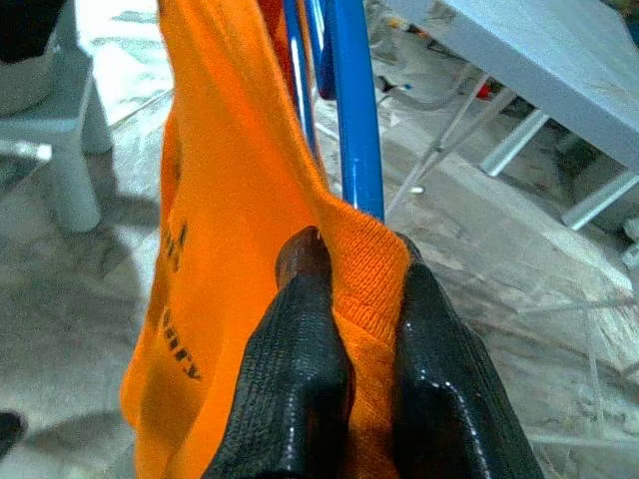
From the lens, the spot at (488, 308) is about 1.283 m away.
Seen from the camera, of the spot at (373, 179) and the spot at (148, 108) the further one is the spot at (148, 108).
The distance between the lens and the spot at (366, 370) is 0.060 m.
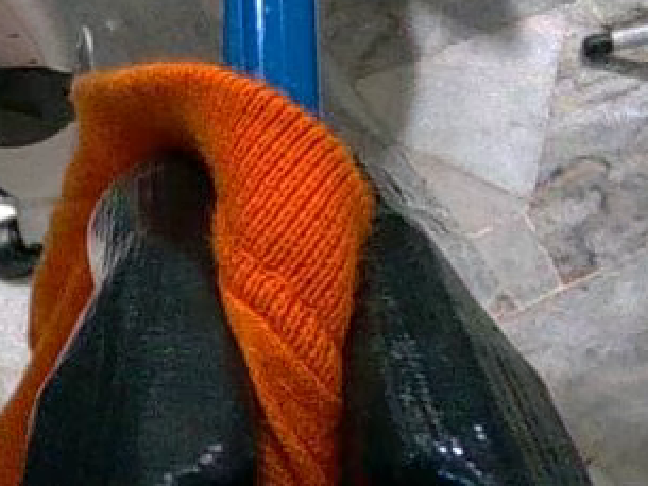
From the lens, the spot at (491, 66) is about 1.055 m away.
Seen from the camera, of the spot at (353, 98) and the spot at (94, 226) the further one is the spot at (353, 98).
The distance between the lens and the spot at (538, 351) is 0.960 m.
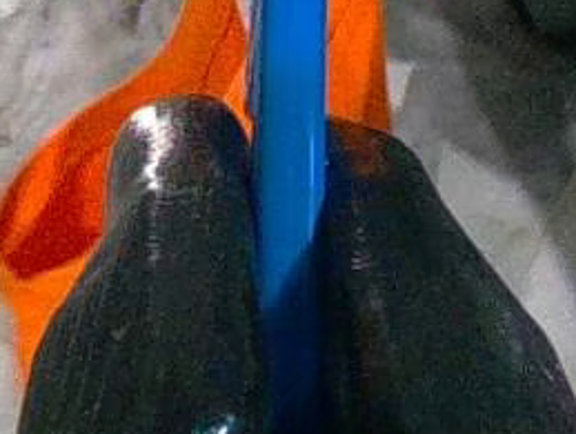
From the lens, the spot at (247, 346) is about 0.062 m away.
Seen from the camera, of the spot at (56, 67) and the spot at (81, 334) the further one is the spot at (56, 67).
The distance between the lens and the spot at (50, 76) is 1.196 m.
